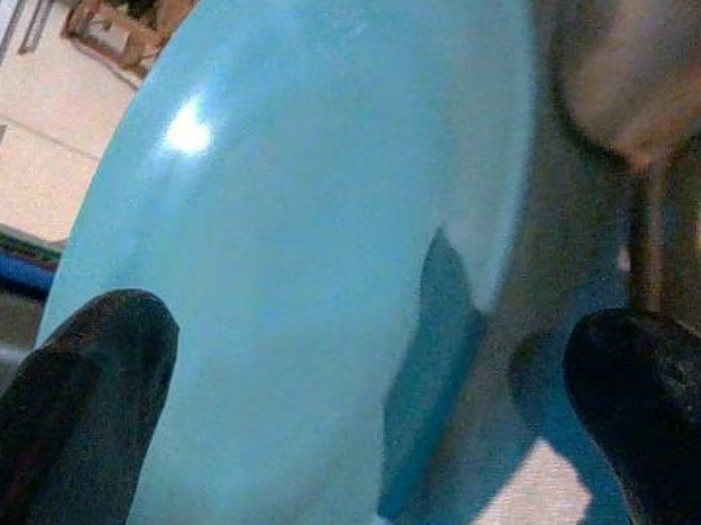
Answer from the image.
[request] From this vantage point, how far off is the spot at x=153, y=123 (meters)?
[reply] Looks like 0.234 meters.
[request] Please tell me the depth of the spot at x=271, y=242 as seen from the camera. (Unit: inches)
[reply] Roughly 7.0 inches from the viewpoint.
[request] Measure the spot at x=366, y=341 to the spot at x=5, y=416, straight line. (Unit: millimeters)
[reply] Roughly 78 millimeters in a straight line.
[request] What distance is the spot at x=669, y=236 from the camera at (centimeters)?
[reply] Maybe 10.5 centimeters.
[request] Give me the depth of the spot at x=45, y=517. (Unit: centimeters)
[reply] Depth: 5.9 centimeters.
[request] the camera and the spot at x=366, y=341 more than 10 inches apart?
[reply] no
